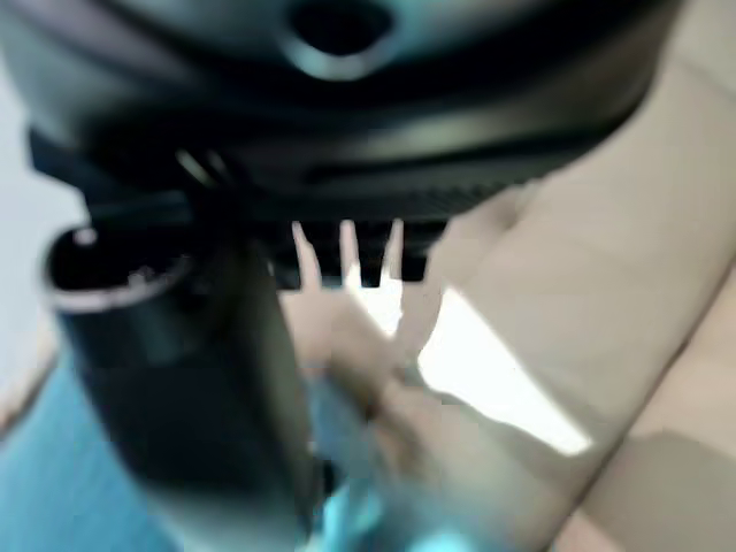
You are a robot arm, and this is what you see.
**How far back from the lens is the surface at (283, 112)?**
48 millimeters

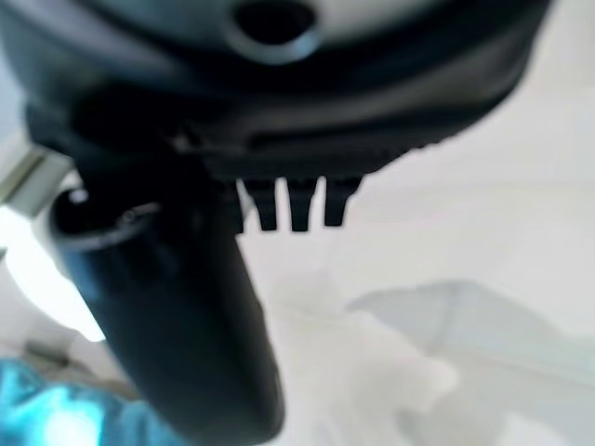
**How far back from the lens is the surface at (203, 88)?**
48 millimeters

